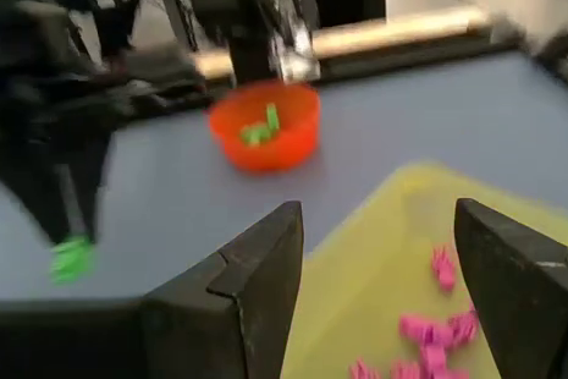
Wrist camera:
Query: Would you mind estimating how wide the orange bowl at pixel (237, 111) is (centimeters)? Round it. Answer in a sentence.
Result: The real width of the orange bowl at pixel (237, 111) is roughly 11 centimeters.
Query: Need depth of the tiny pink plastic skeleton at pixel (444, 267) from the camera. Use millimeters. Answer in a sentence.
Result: Along the camera's viewing axis, the tiny pink plastic skeleton at pixel (444, 267) is 276 millimeters out.
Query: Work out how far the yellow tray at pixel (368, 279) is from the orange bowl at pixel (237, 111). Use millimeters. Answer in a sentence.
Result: The 3D distance between the yellow tray at pixel (368, 279) and the orange bowl at pixel (237, 111) comes to 252 millimeters.
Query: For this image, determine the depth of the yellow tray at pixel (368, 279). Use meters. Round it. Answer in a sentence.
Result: The distance between the lens and the yellow tray at pixel (368, 279) is 0.29 meters.
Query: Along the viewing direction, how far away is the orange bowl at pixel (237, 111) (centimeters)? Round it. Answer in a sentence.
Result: In camera coordinates, the orange bowl at pixel (237, 111) has a depth of 45 centimeters.
